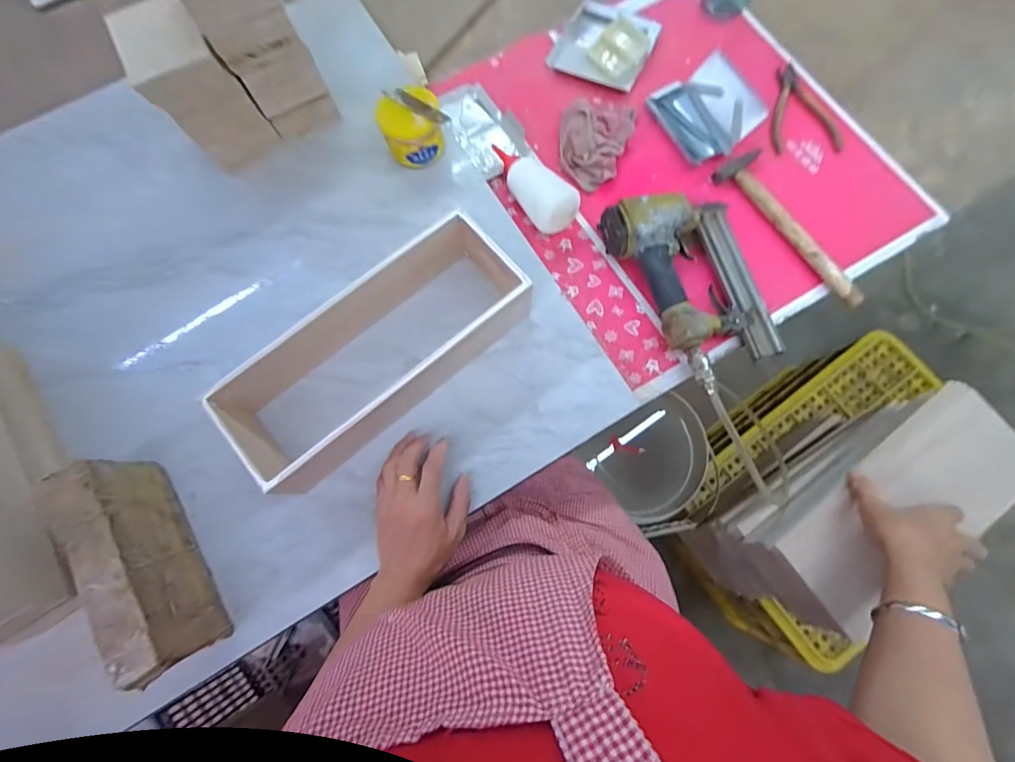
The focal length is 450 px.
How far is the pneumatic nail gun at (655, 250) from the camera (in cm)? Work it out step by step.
Opposite edges: (686, 196), (755, 360)
Actual size parallel to the image plane ≈ 21.6 cm
Apparent size = √((755 − 686)² + (360 − 196)²) = 178 px
Distance from the camera = focal length × actual size / apparent size = 450 × 21.6 / 178 = 54.6 cm
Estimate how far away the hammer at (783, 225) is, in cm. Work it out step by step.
Opposite edges: (722, 164), (864, 296)
Actual size parallel to the image plane ≈ 25.4 cm
Apparent size = √((864 − 722)² + (296 − 164)²) = 194 px
Distance from the camera = focal length × actual size / apparent size = 450 × 25.4 / 194 = 58.9 cm
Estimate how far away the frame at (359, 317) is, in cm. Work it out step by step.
Opposite edges: (239, 458), (503, 253)
Actual size parallel to the image plane ≈ 37.4 cm
Apparent size = √((503 − 239)² + (458 − 253)²) = 334 px
Distance from the camera = focal length × actual size / apparent size = 450 × 37.4 / 334 = 50.4 cm
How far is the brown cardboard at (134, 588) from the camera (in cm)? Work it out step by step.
Opposite edges: (75, 460), (165, 671)
Actual size parallel to the image plane ≈ 22.5 cm
Apparent size = √((165 − 75)² + (671 − 460)²) = 229 px
Distance from the camera = focal length × actual size / apparent size = 450 × 22.5 / 229 = 44.2 cm
